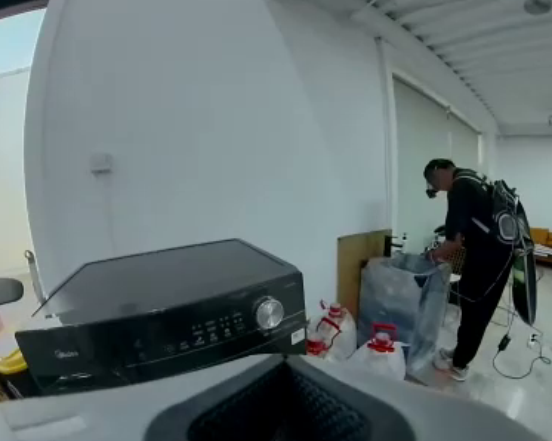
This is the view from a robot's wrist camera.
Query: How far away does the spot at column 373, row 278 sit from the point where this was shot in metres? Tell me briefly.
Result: It's about 1.47 m away.
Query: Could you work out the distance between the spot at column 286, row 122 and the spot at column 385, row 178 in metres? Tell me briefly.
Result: About 0.96 m.
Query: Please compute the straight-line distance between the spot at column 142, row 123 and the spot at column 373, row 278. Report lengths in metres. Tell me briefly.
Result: Somewhere around 1.65 m.
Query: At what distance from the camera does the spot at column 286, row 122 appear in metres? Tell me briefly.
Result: It's 1.24 m away.
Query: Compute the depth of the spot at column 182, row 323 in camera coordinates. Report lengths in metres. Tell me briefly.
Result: 0.34 m.
